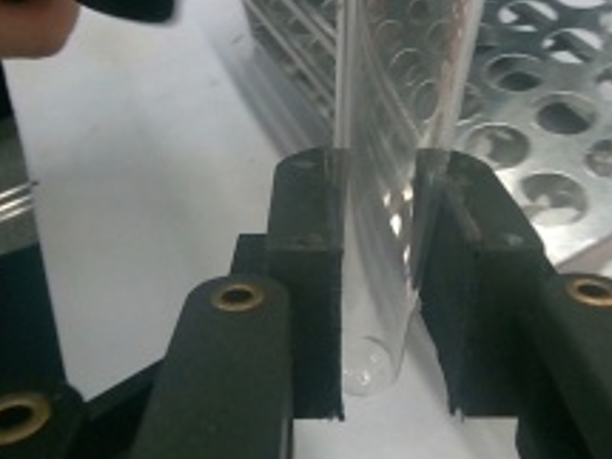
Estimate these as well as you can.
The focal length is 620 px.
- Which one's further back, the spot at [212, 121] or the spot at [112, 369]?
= spot at [212, 121]
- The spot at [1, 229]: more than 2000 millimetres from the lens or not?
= no
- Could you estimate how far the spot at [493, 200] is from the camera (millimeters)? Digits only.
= 87
